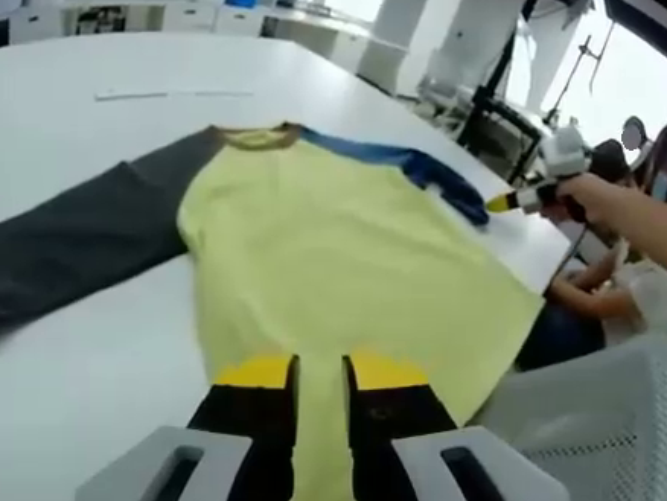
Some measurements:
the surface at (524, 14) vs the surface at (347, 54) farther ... surface at (347, 54)
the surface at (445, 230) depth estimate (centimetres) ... 38.6
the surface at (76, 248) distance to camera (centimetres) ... 19.9
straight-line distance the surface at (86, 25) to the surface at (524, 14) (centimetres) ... 512.9
